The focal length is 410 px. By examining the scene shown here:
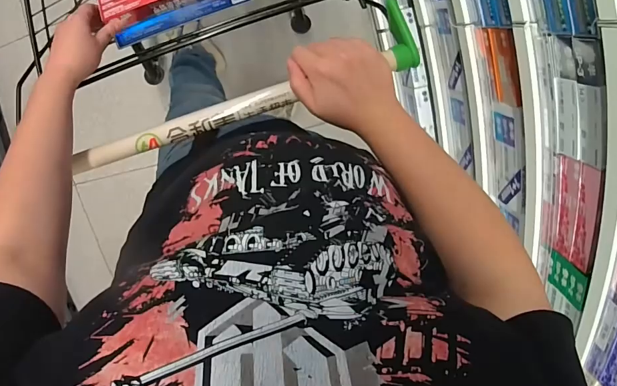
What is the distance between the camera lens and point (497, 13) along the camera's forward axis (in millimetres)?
688

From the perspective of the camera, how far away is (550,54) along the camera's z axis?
572 mm

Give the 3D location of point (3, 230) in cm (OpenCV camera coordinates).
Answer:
(-27.4, 4.5, 30.1)

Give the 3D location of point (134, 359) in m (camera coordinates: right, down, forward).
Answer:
(-0.086, 0.091, 0.191)

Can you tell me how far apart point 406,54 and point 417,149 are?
0.391ft

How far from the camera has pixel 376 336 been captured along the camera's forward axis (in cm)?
25.4

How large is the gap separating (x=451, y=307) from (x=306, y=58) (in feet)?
0.975

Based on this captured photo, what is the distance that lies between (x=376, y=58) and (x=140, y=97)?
0.978 metres

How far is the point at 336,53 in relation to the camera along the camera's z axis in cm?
41.9

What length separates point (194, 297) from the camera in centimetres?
23.5

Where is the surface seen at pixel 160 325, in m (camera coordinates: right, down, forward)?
(-0.078, 0.076, 0.211)

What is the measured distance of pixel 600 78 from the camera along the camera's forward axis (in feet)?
1.554

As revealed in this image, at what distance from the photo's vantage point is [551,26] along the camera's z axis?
55.1 centimetres

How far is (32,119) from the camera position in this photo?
14.18 inches

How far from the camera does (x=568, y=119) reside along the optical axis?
1.901ft
